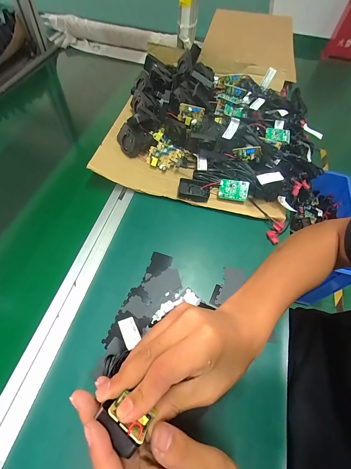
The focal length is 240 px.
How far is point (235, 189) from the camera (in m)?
0.451
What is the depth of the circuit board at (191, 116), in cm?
50.1
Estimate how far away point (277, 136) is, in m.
0.497
